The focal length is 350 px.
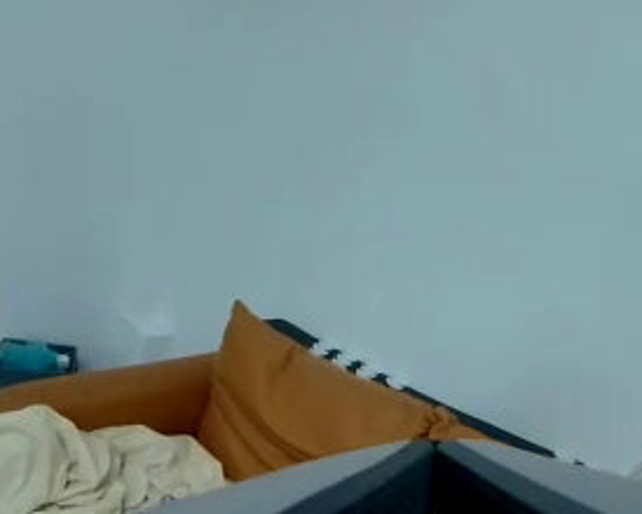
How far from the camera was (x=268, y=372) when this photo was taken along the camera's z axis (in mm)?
713

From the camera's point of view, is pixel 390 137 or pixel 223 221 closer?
pixel 390 137

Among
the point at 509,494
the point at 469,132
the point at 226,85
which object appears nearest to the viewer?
the point at 509,494

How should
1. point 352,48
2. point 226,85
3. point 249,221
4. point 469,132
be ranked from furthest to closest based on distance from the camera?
point 226,85, point 249,221, point 352,48, point 469,132

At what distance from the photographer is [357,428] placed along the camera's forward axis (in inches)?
22.58

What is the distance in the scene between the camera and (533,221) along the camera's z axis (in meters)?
0.623

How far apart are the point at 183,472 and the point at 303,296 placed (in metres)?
0.495

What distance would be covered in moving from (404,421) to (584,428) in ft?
1.252

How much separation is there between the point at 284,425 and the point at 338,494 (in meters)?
0.617

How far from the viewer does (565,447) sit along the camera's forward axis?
544mm

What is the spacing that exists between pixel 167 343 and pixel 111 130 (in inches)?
29.29

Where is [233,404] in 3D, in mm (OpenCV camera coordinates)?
(-191, 300, 722)

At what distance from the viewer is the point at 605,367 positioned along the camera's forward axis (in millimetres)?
514

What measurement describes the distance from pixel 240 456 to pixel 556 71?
105.2cm

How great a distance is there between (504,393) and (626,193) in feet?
1.589

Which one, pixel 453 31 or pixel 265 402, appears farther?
pixel 453 31

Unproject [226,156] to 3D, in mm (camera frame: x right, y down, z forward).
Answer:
(-318, -327, 1180)

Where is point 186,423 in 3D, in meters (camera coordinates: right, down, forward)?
(-0.315, 0.363, 0.767)

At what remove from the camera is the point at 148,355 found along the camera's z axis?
1249mm

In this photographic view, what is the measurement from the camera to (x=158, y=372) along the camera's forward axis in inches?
30.15

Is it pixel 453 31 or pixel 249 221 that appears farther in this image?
pixel 249 221

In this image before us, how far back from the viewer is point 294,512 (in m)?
0.069

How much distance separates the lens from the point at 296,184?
3.254ft
